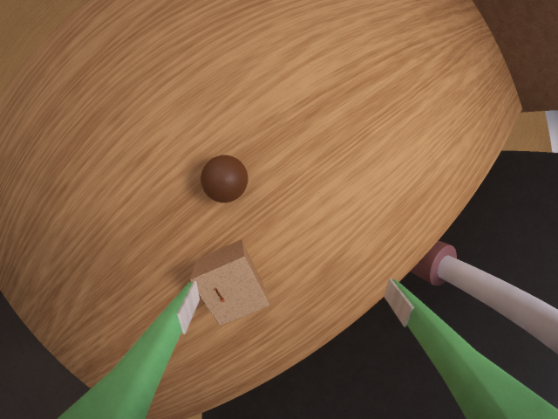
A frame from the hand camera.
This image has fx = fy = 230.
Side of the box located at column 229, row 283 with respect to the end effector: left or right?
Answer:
left
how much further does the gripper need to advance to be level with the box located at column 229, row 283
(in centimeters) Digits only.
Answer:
13.6
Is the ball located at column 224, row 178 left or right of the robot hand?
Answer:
left
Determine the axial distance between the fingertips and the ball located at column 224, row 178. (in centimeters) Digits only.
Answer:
15.6
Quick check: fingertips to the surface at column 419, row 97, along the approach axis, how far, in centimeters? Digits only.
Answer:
28.4
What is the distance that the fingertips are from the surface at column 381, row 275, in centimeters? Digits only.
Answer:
33.3
